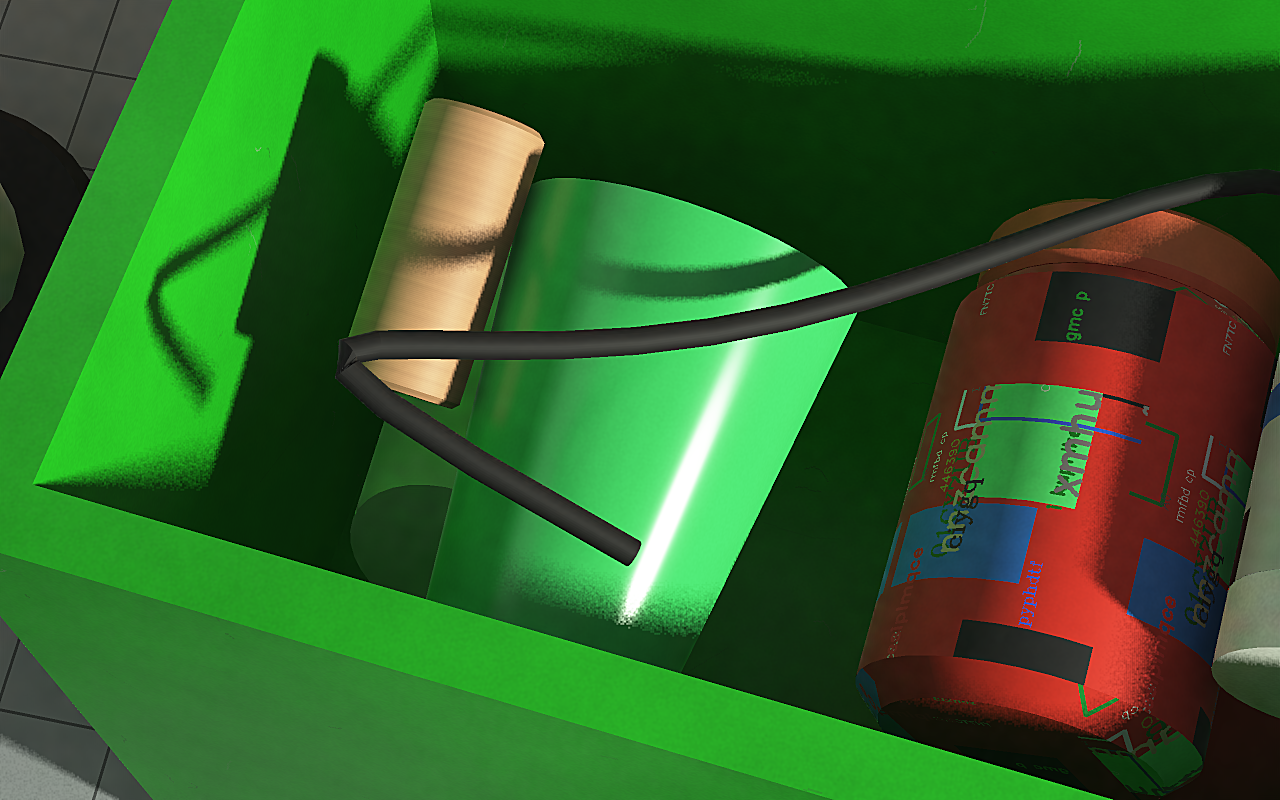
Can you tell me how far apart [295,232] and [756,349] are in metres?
0.113

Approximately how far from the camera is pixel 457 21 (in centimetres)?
55.1

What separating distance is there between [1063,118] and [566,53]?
4.76 inches

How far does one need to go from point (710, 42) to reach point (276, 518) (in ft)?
0.494

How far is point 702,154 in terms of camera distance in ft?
1.884

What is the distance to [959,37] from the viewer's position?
1.623 feet

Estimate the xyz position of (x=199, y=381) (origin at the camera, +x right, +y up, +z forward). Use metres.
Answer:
(-0.087, 0.004, 0.452)

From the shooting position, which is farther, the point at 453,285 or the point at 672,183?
the point at 672,183

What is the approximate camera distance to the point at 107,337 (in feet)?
1.298

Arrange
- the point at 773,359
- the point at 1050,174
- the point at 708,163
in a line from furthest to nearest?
the point at 708,163, the point at 1050,174, the point at 773,359

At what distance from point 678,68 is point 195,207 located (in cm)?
15.6

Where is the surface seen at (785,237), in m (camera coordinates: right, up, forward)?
(0.038, 0.043, 0.601)

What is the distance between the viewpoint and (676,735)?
0.363 meters

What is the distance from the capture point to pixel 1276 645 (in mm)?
398

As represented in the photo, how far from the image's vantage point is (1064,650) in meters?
0.416

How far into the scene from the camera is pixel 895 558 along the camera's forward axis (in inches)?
17.69

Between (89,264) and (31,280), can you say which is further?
(31,280)
